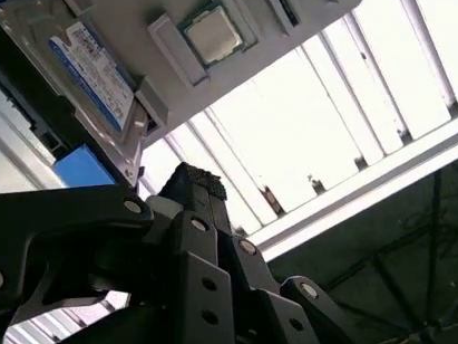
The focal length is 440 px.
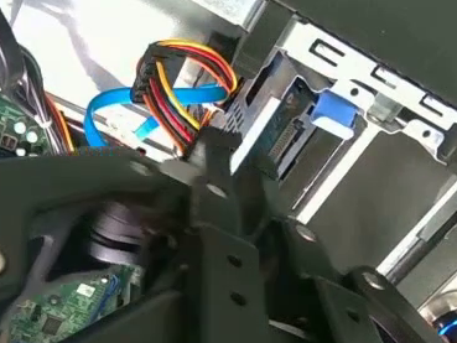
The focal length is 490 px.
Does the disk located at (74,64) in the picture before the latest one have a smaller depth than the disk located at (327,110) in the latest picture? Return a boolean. False
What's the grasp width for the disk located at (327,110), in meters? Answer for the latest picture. 0.017 m.
